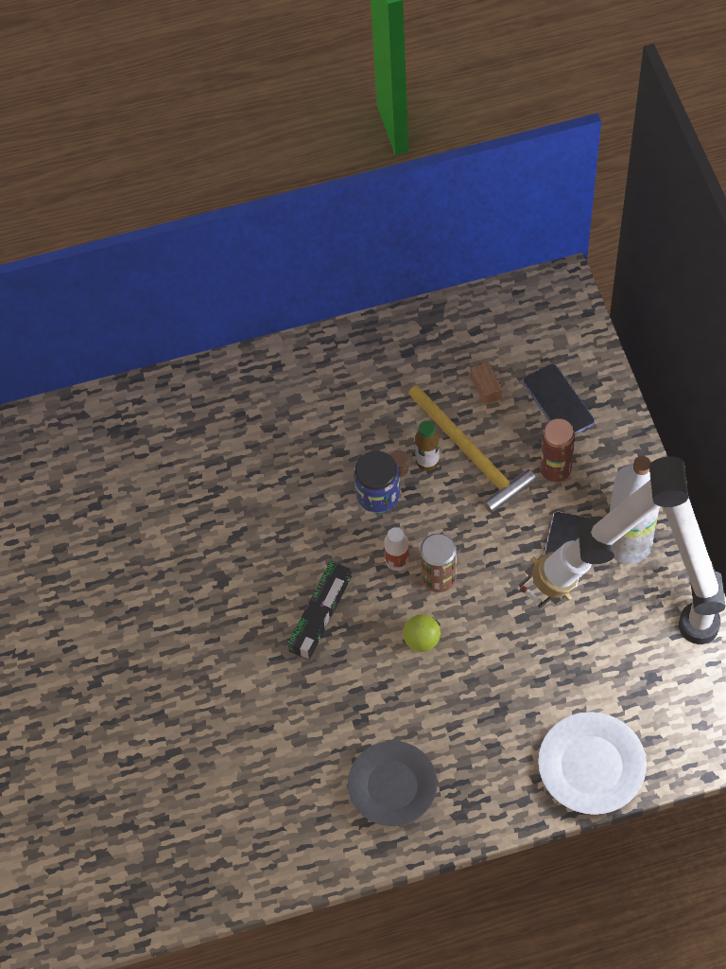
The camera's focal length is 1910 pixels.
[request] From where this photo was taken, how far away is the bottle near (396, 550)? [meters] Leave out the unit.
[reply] 3.52
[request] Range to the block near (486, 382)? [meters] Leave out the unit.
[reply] 3.74
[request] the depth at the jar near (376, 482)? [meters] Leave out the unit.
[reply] 3.57
